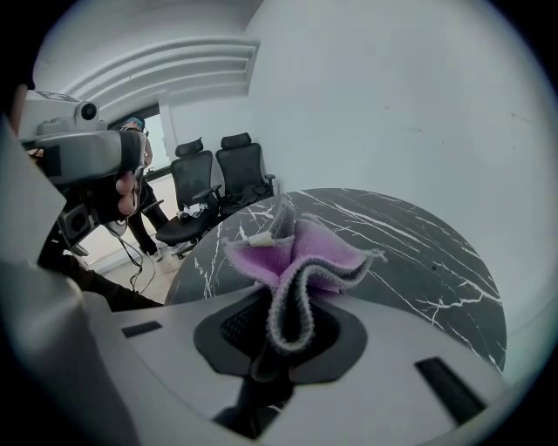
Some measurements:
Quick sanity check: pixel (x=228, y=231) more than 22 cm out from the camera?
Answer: yes
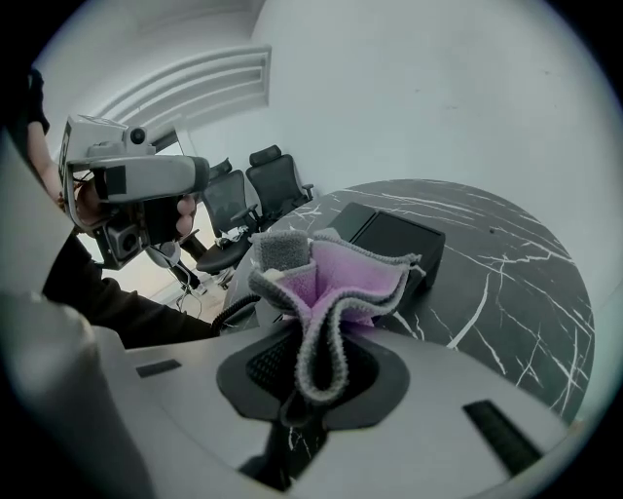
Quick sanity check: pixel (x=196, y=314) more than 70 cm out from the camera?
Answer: yes
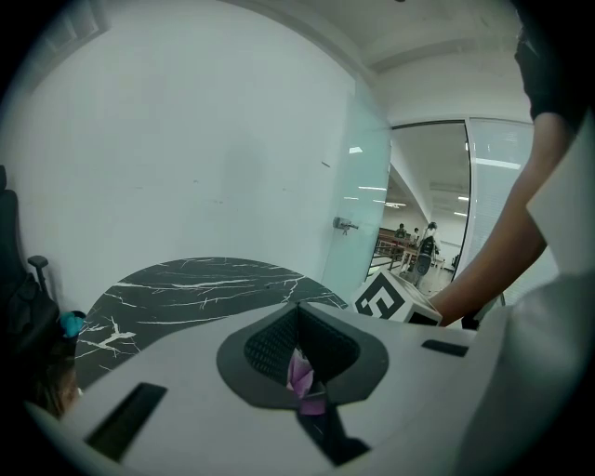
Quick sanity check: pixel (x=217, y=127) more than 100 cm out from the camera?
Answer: no
